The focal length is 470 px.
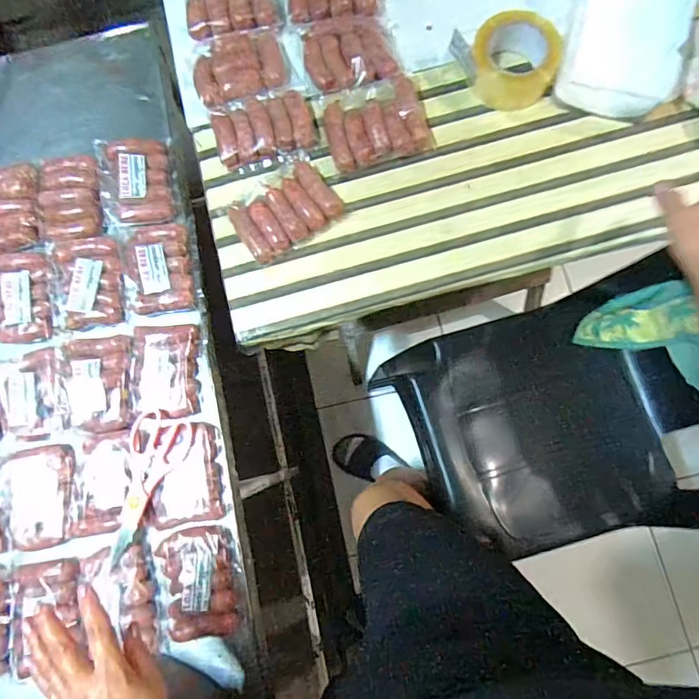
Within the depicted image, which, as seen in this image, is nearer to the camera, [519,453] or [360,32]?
[360,32]

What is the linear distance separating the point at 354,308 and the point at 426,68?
36.4 centimetres

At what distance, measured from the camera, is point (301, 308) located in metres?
0.826

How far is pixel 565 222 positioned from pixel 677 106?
23.4 centimetres

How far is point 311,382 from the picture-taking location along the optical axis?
129.7cm

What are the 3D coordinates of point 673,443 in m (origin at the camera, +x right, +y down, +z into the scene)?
(0.512, 0.149, 0.744)

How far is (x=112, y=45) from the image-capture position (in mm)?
789

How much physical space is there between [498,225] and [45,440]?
2.173ft

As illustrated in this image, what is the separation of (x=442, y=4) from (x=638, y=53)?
0.287 metres

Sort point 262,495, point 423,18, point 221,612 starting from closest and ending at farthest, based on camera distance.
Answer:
1. point 221,612
2. point 423,18
3. point 262,495

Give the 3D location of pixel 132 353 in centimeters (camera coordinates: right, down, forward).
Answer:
(-30.0, 0.5, 65.0)

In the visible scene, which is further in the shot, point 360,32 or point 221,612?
point 360,32

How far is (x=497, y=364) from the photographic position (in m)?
0.795

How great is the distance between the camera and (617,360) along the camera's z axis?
0.787 m

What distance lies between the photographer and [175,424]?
62.4cm

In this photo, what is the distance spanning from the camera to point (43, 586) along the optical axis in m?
0.594

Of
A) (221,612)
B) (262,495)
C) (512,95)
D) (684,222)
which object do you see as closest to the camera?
(684,222)

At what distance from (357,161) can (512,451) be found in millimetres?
507

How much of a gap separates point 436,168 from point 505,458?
459mm

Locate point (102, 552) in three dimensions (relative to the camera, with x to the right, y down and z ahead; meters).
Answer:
(-0.317, 0.261, 0.604)

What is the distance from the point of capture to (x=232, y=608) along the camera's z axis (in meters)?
0.592

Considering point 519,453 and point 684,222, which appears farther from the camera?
point 519,453

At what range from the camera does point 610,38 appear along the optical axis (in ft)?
2.116
